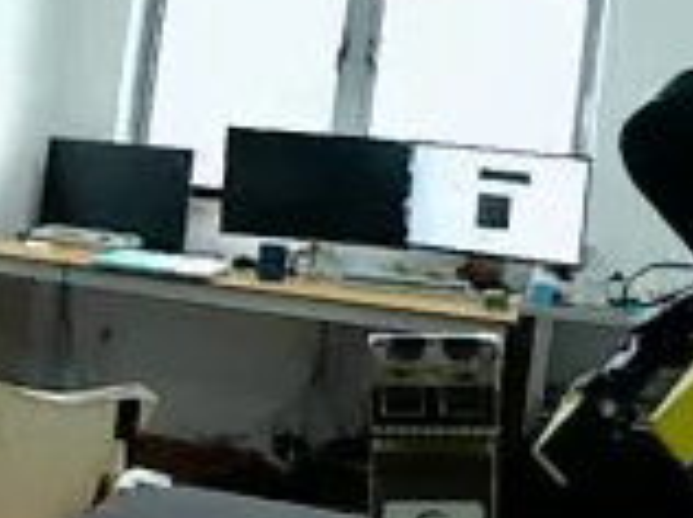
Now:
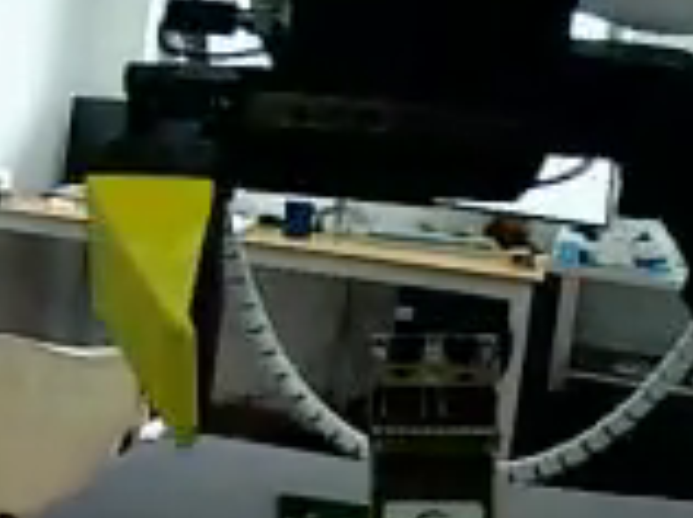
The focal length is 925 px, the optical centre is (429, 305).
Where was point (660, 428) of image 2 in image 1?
[635, 466]
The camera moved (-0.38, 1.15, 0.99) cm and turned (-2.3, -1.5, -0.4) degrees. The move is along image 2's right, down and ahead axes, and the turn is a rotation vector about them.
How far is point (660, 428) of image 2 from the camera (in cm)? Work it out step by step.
Same point in image 1: (635, 466)
Lens distortion: small
Corrected for the turn = (635, 466) rotated by (2.3, 1.5, 0.4) degrees = (658, 430)
Disparity in x = 658 − 660 = -2 px, too small to triangulate
Depth ≈ 275.2 cm
